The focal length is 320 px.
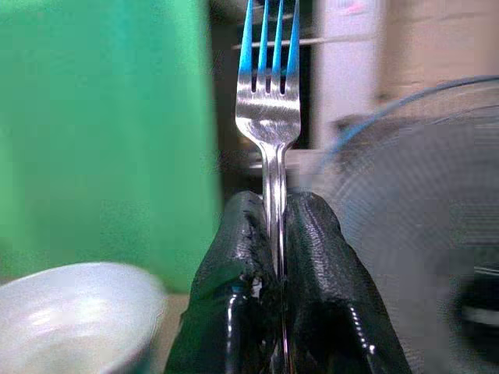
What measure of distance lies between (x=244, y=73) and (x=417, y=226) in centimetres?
24.0

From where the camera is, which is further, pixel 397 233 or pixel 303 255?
pixel 397 233

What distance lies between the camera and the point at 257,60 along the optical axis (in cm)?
12.2

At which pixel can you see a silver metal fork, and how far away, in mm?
(268, 108), 117 mm

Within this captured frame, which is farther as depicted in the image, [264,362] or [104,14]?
[104,14]

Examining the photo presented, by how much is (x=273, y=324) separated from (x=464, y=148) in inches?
10.77

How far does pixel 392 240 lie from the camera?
0.292 m

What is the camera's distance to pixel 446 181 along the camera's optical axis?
27.5 cm

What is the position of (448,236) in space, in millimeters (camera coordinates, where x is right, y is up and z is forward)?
(177, -47, 281)

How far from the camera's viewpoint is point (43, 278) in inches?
11.38

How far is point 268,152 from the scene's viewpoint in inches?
4.24

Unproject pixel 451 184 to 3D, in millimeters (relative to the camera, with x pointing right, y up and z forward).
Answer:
(176, -1, 275)

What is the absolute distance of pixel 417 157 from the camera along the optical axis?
0.914 feet

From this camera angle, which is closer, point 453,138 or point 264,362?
point 264,362

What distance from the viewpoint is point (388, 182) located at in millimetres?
288

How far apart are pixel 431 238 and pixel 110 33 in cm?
35.1

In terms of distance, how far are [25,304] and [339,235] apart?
0.314m

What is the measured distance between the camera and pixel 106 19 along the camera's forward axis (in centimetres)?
29.2
